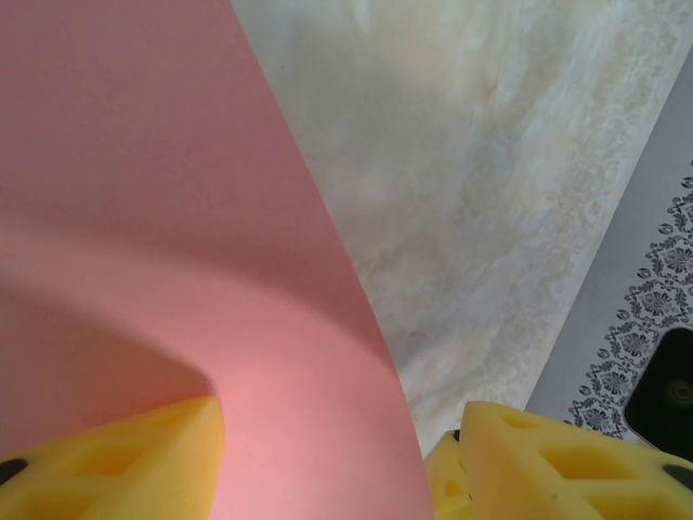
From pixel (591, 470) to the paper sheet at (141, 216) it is 93 mm.
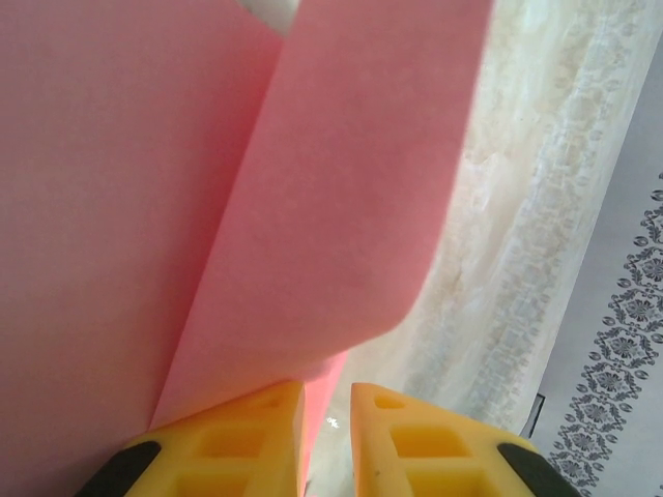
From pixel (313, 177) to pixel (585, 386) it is 690 mm.
